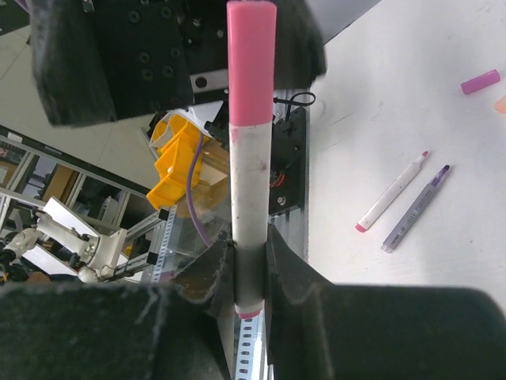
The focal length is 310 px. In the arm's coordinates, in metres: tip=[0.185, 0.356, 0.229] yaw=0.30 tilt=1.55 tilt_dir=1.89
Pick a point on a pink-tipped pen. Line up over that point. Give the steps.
Pink-tipped pen: pixel (391, 194)
Going straight down, the gripper lands at: (437, 315)
Gap right in the image ≈ -0.001 m
Gap up in the image ≈ 0.127 m
Image right, in the arm's axes = (cos(yaw), sin(yaw)) = (cos(0.30), sin(0.30)) = (0.955, 0.296)
Image up, in the arm's axes = (-sin(yaw), cos(yaw)) = (-0.296, 0.955)
Move = gap right · image right + gap up · image up = -0.001 · (0.955, 0.296) + 0.127 · (-0.296, 0.955) = (-0.039, 0.121) m
Target = tip + move = (0.185, 0.356) + (-0.039, 0.121) = (0.146, 0.477) m
Length of the move = √((-0.039)² + 0.121²) = 0.127 m
Lined up already (within 0.02 m)? 0.127 ≥ 0.02, so no
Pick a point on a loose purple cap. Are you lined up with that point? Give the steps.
Loose purple cap: pixel (480, 81)
Going straight down, the gripper lands at: (437, 315)
Gap right in the image ≈ 0.120 m
Gap up in the image ≈ 0.201 m
Image right, in the arm's axes = (cos(yaw), sin(yaw)) = (cos(0.30), sin(0.30)) = (0.955, 0.296)
Image up, in the arm's axes = (-sin(yaw), cos(yaw)) = (-0.296, 0.955)
Move = gap right · image right + gap up · image up = 0.120 · (0.955, 0.296) + 0.201 · (-0.296, 0.955) = (0.055, 0.227) m
Target = tip + move = (0.185, 0.356) + (0.055, 0.227) = (0.240, 0.583) m
Length of the move = √(0.055² + 0.227²) = 0.234 m
Lined up (within 0.02 m)? 0.234 ≥ 0.02, so no
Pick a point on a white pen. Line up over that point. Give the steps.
White pen: pixel (251, 182)
Going straight down, the gripper lands at: (437, 315)
Gap right in the image ≈ 0.039 m (as if seen from straight overhead; perspective puts the point's pixel left of the landing spot)
Gap up in the image ≈ -0.015 m (as if seen from straight overhead; perspective puts the point's pixel above the landing spot)
Image right, in the arm's axes = (cos(yaw), sin(yaw)) = (cos(0.30), sin(0.30)) = (0.955, 0.296)
Image up, in the arm's axes = (-sin(yaw), cos(yaw)) = (-0.296, 0.955)
Move = gap right · image right + gap up · image up = 0.039 · (0.955, 0.296) + (-0.015) · (-0.296, 0.955) = (0.042, -0.003) m
Target = tip + move = (0.185, 0.356) + (0.042, -0.003) = (0.227, 0.353) m
Length of the move = √(0.042² + (-0.003)²) = 0.042 m
Lined up already (within 0.02 m)? 0.042 ≥ 0.02, so no
